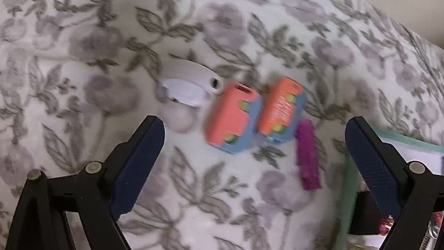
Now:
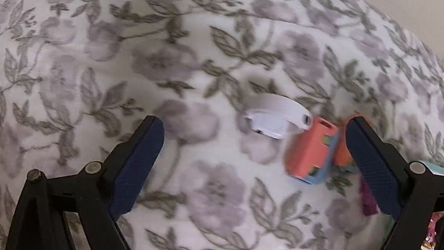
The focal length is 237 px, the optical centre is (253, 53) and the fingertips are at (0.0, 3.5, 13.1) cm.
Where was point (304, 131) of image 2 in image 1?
[215, 95]
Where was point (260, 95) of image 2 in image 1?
[172, 63]
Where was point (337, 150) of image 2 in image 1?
[261, 117]
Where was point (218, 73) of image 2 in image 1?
[139, 48]
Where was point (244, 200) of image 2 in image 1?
[164, 169]
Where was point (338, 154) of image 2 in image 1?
[263, 122]
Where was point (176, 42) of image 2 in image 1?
[105, 25]
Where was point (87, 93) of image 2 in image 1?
[33, 79]
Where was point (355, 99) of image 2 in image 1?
[285, 65]
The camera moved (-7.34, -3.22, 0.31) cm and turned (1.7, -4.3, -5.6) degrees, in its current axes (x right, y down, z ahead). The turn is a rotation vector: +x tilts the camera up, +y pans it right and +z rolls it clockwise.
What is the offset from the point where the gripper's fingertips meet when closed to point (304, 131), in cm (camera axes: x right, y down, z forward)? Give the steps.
Match in image 1: (215, 95)
Lens distortion: small
Without the rotation = (215, 95) rotated by (-1.7, 4.3, 5.6) degrees = (229, 99)
Disparity in x = 229 - 304 = -75 px
Pixels from centre = 229 - 253 = -24 px
Depth = (focal length * move right - pixels from centre * move ahead) / disparity = (237 * (-7.34) - (-24) * 0.31) / (-75) = (-1739.58 - (-7.44)) / (-75) = -1732.14 / (-75) = 23.1 cm
Right of the camera ~ 5.3 cm
Down from the camera ~ 8.0 cm
From the fingertips = (right, down, depth) - fingertips = (5.3, 8.0, 23.1) - (0.0, 3.5, 13.1) = (5.3, 4.5, 10.0) cm
Between the fingers? no
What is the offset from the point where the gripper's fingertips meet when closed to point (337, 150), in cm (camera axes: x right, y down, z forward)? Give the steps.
Match in image 1: (261, 117)
Lens distortion: too large to triangulate
Depth ~ 23.0 cm
Right of the camera ~ 9.1 cm
Down from the camera ~ 10.5 cm
From the fingertips = (right, down, depth) - fingertips = (9.1, 10.5, 23.0) - (0.0, 3.5, 13.1) = (9.1, 7.0, 9.9) cm
Between the fingers? no
